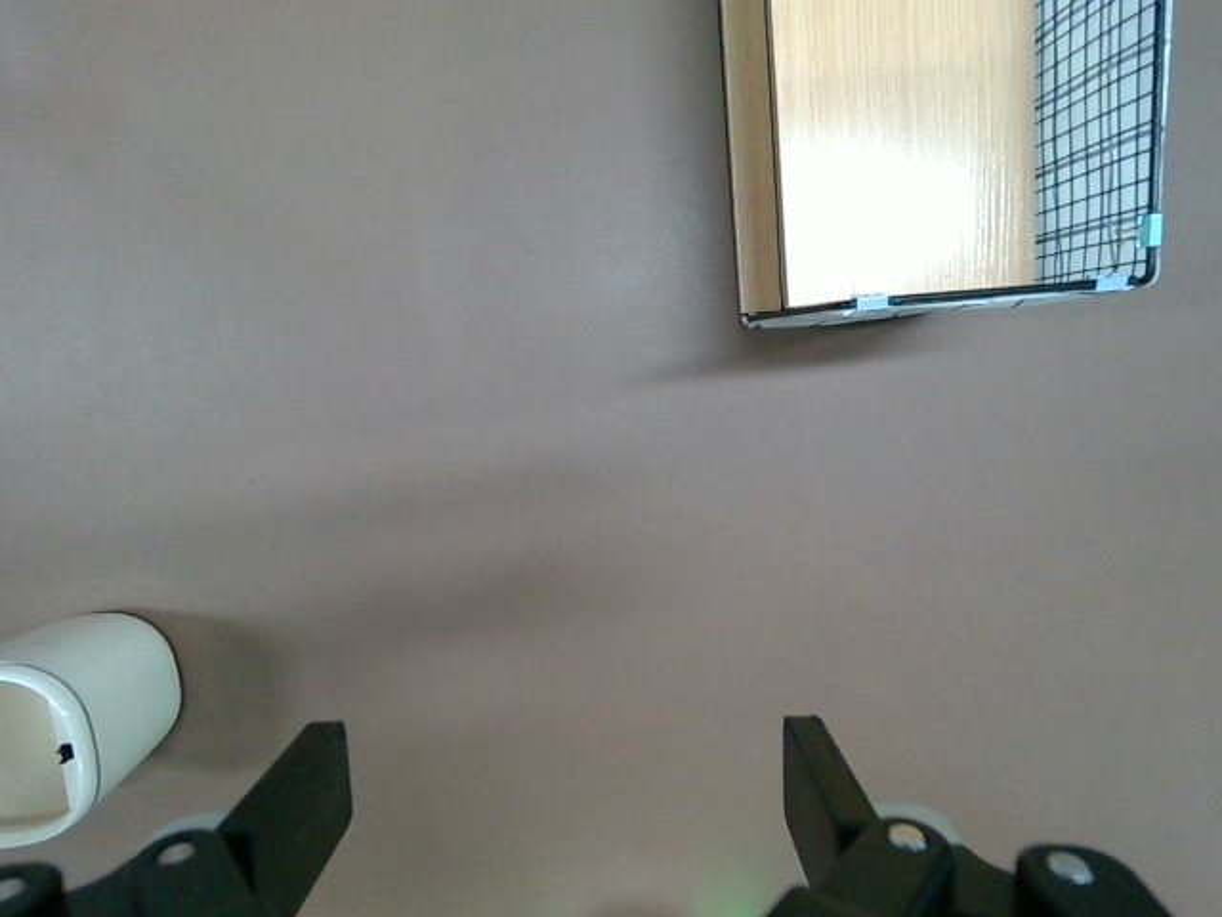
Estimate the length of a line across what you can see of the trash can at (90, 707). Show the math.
True size ≈ 15.2 cm
Endpoints: (90, 616), (90, 809)
Size in the image = 809 - 616 = 193 px
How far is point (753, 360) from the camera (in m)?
0.607
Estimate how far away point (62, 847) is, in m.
0.658
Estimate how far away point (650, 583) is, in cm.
63.4
